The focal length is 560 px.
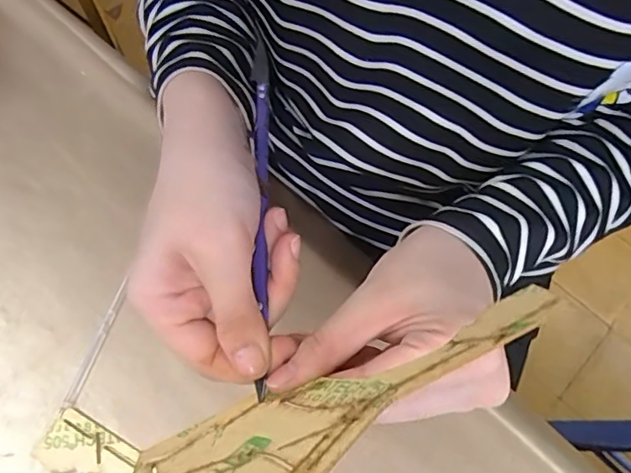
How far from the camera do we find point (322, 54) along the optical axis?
31.2 centimetres

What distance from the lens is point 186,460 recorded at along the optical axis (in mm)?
209

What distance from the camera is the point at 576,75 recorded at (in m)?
0.263

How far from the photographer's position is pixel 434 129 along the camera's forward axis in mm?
318

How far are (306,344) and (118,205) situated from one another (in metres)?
0.224

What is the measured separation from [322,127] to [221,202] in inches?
5.66

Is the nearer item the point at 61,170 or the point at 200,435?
the point at 200,435

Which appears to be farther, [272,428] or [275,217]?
[275,217]

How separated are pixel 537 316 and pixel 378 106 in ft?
0.567

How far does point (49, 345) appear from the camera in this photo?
35.0 centimetres

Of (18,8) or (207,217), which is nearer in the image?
(207,217)

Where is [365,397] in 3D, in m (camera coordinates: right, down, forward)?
(0.017, 0.054, 0.187)

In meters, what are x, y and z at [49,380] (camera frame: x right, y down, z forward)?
(-0.166, 0.089, 0.341)

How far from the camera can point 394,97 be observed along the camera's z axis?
0.312 metres

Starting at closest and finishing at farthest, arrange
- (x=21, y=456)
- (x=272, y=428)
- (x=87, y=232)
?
(x=272, y=428) → (x=21, y=456) → (x=87, y=232)

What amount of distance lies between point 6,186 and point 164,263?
0.780 feet

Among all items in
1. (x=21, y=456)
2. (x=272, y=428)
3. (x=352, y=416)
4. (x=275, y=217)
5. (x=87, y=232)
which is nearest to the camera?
(x=352, y=416)

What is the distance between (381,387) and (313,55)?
0.662 feet

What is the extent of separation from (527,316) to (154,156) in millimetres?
305

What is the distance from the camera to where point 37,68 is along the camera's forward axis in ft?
1.440

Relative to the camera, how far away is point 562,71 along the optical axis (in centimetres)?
26.5

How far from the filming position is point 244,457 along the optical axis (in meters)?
0.187

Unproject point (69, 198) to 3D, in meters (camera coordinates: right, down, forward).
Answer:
(-0.177, -0.027, 0.394)
